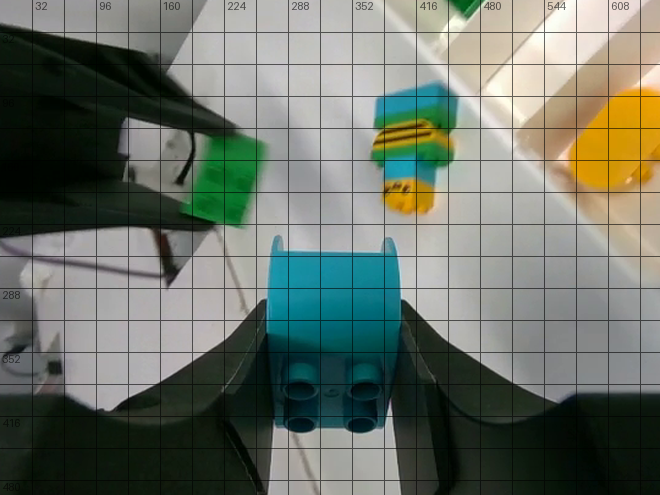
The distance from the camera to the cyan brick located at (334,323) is 11 centimetres.
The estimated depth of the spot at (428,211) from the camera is 40 centimetres.
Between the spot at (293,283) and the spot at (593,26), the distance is 32 centimetres.
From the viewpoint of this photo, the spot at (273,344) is 12 centimetres away.
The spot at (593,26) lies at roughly 32 centimetres from the camera.
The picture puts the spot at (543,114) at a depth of 28 centimetres.
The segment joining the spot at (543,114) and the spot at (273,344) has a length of 24 centimetres.
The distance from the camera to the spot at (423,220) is 40 centimetres.
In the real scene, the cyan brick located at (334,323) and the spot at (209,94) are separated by 65 centimetres, point to point.
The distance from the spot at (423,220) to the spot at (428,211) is 1 centimetre.
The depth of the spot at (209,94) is 69 centimetres.
